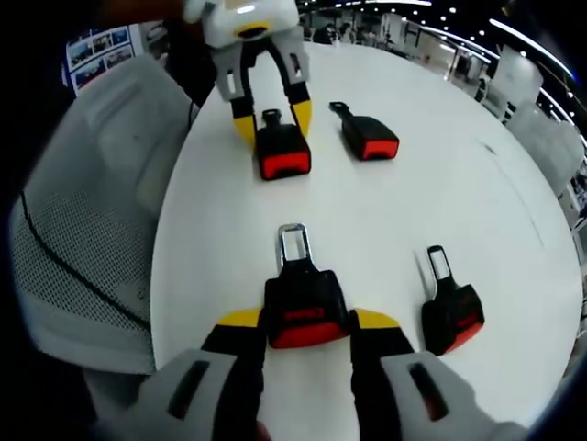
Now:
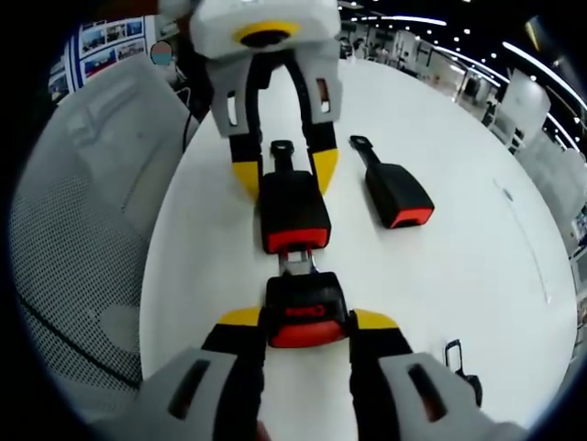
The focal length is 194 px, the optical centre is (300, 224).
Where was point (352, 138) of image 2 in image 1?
[331, 103]
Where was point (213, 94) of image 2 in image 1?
[217, 73]
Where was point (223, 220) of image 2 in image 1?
[226, 165]
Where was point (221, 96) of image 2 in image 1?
[223, 73]
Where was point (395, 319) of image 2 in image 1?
[374, 226]
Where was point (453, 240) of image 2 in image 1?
[426, 173]
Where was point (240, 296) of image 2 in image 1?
[241, 213]
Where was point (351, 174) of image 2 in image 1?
[331, 128]
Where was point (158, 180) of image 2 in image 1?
[168, 151]
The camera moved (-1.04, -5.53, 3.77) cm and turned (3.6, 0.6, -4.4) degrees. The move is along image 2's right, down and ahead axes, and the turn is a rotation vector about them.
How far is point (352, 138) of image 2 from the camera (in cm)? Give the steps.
Same point in image 1: (331, 103)
Lens distortion: too large to triangulate
Estimated depth ≈ 24.3 cm
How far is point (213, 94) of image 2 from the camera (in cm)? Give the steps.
Same point in image 1: (217, 73)
Lens distortion: too large to triangulate
Estimated depth ≈ 10.3 cm
